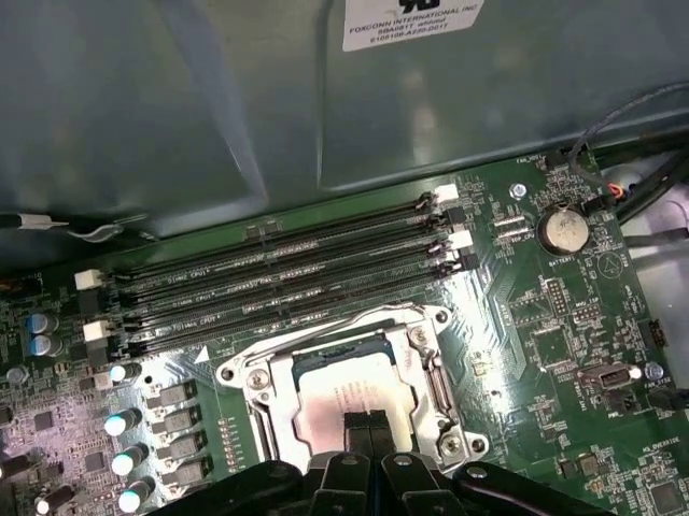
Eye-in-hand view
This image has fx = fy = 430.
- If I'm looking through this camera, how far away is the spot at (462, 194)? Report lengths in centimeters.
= 19.7
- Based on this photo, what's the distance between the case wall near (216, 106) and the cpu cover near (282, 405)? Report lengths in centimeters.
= 11.8
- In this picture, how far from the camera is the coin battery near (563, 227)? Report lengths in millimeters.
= 191
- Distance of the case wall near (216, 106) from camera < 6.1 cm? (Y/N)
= N.
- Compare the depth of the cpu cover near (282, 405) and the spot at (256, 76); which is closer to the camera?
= spot at (256, 76)
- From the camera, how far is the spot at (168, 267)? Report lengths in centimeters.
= 18.1
